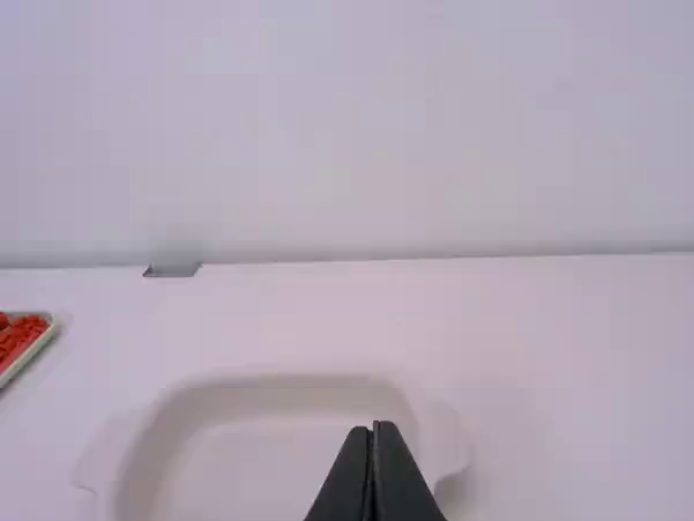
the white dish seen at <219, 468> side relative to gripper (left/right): Left.
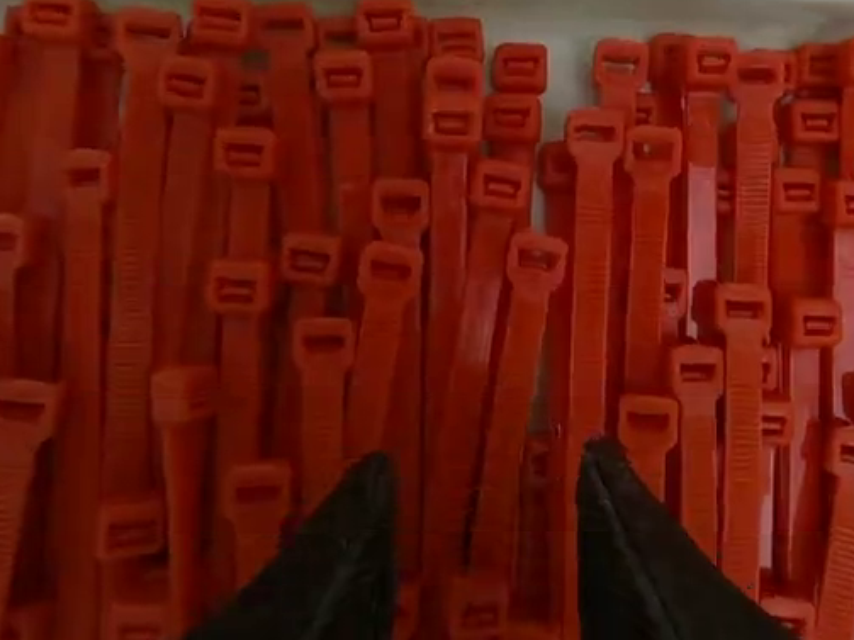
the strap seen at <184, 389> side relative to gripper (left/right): Left.
